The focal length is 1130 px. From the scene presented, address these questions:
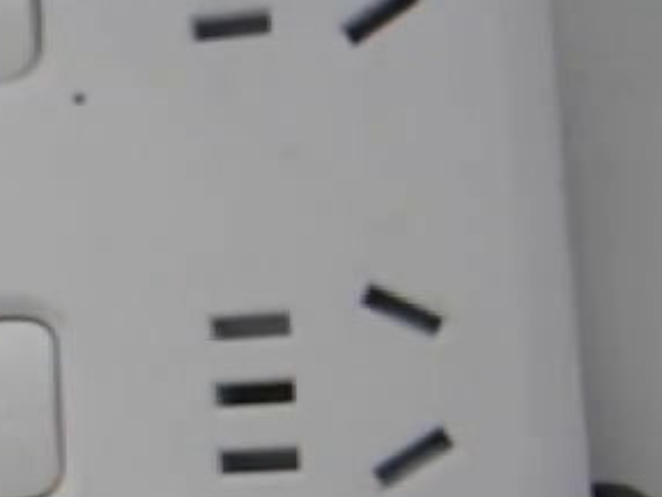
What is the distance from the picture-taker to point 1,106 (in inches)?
4.08

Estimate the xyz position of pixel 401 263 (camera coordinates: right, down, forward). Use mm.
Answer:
(6, 1, 100)

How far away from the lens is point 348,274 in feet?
0.328

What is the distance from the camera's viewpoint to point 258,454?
0.329ft

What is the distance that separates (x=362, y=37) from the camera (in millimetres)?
104

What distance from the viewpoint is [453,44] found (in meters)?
0.103

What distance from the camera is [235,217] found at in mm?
101

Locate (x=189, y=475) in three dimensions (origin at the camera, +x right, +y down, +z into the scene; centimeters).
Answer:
(-1.2, 2.0, 9.9)

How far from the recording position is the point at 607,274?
0.136 m

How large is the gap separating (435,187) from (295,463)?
0.090 ft

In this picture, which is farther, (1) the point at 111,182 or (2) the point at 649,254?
(2) the point at 649,254

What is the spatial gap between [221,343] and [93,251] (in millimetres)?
15

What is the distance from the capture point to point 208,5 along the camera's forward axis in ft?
0.340

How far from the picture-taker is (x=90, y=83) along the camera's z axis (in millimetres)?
103

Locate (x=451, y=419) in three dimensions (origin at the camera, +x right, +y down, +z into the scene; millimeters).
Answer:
(10, 15, 99)

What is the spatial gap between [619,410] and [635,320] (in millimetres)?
11

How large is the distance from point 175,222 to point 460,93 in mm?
28

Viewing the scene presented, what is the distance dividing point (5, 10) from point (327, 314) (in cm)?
4.1

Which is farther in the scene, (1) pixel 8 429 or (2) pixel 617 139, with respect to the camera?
(2) pixel 617 139

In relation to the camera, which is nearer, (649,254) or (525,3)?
(525,3)
